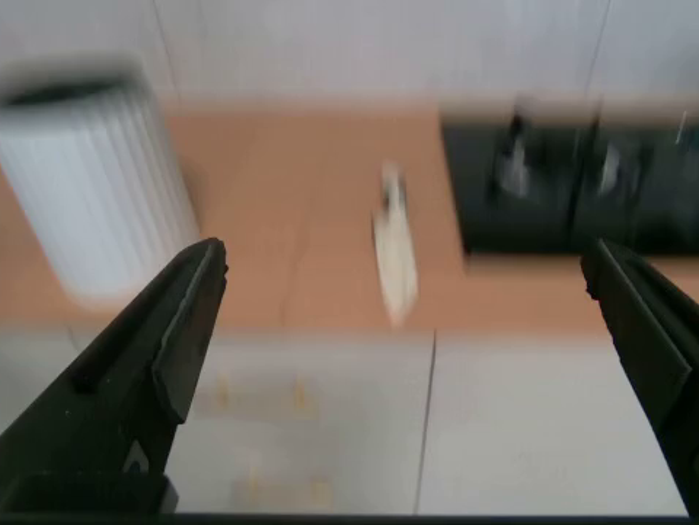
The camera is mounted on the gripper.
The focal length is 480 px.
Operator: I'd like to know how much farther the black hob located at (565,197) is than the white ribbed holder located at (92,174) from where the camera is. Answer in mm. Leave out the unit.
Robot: 202
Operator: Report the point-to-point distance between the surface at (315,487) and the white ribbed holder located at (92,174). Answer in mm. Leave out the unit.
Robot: 616
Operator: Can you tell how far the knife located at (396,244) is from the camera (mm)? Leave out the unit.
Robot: 549
